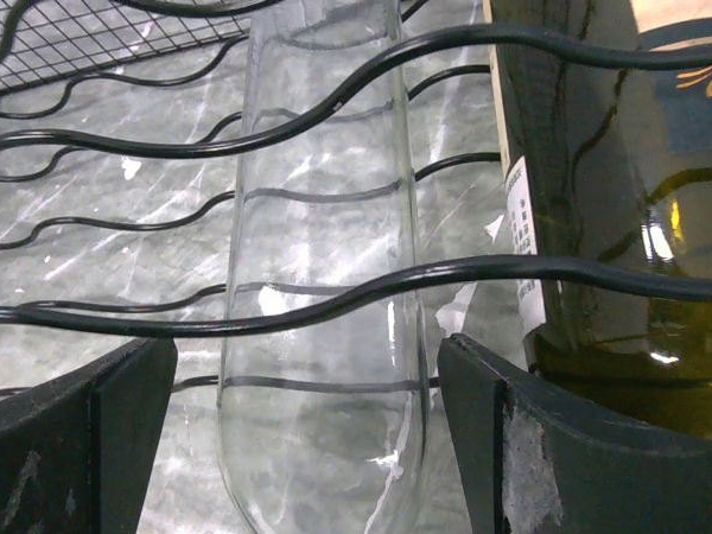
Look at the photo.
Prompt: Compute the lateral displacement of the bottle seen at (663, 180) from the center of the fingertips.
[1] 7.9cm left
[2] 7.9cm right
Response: 2

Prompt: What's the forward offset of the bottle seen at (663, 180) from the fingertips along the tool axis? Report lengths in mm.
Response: 7mm

